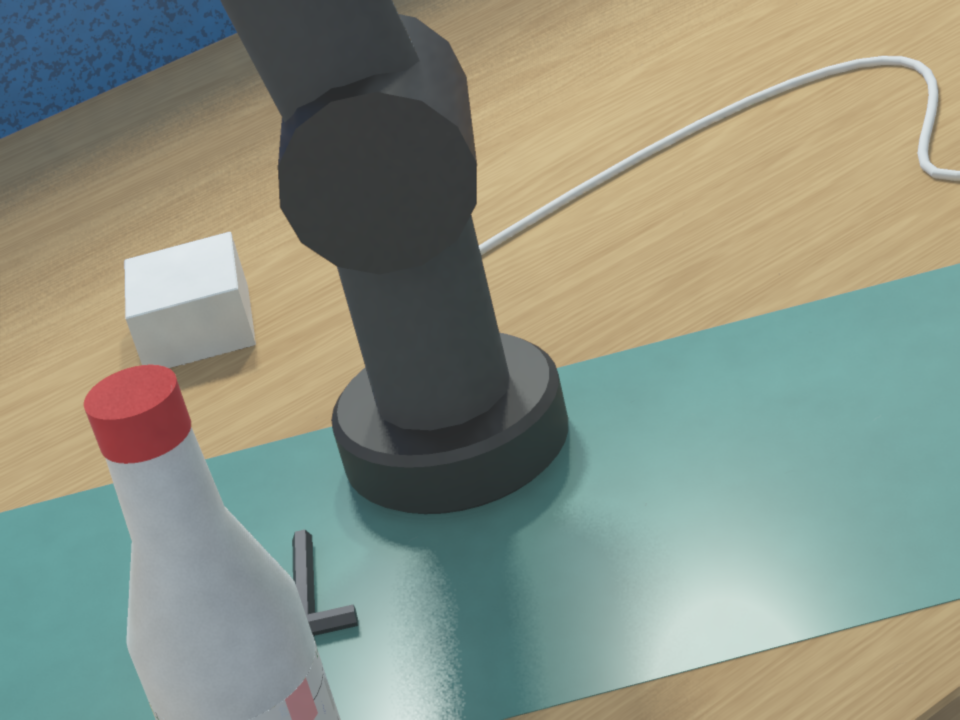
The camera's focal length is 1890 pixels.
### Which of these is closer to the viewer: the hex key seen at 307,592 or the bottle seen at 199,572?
the bottle

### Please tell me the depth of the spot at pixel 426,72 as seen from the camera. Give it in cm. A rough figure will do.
82 centimetres

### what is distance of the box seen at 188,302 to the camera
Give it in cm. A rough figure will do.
105 centimetres

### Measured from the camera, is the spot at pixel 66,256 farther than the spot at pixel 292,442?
yes

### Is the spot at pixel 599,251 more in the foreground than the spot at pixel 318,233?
no

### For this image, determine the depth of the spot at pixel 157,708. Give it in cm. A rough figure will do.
64 centimetres

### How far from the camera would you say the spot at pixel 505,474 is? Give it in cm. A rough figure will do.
89 centimetres

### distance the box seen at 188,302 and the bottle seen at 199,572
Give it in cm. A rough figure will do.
45 centimetres

